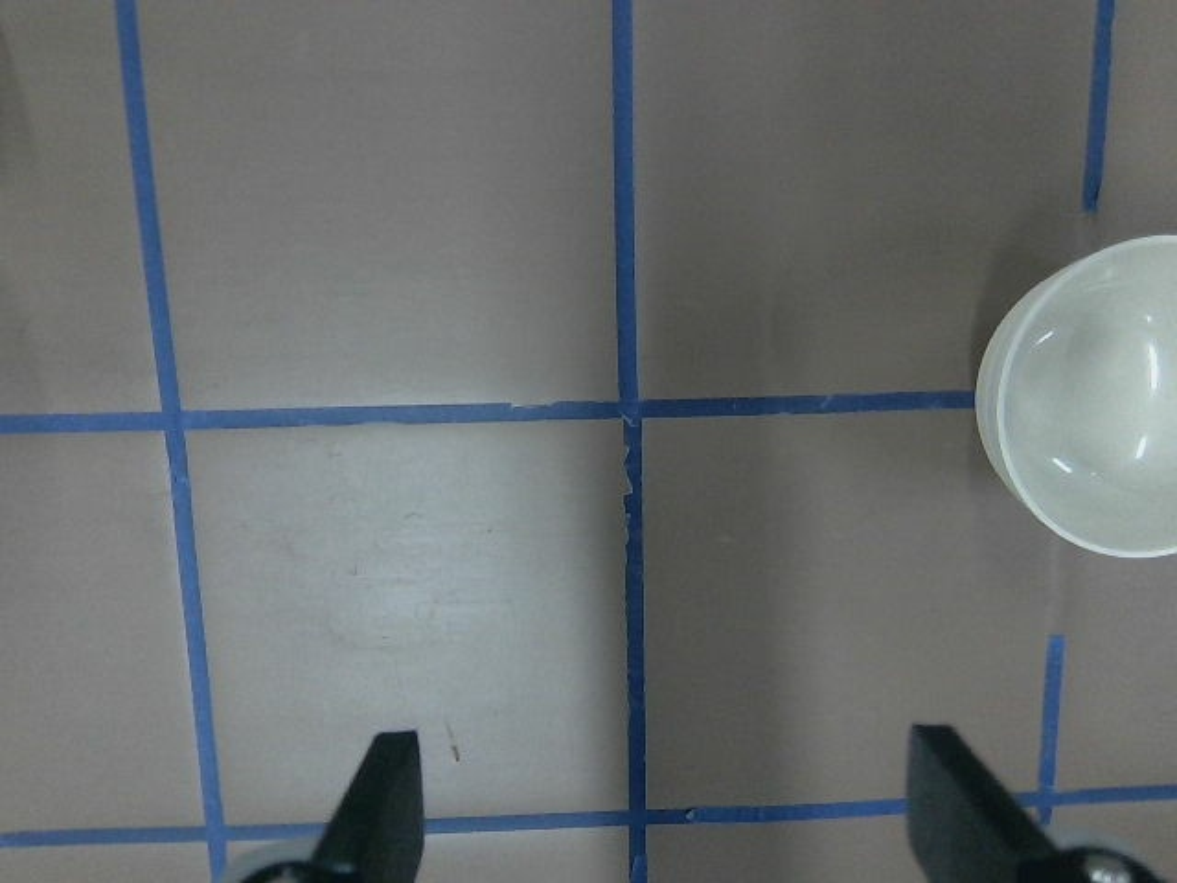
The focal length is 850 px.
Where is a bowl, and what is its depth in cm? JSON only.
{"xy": [1076, 381], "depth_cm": 46.2}
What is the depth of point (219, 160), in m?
0.426
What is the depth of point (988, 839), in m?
0.115
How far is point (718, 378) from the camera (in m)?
0.454
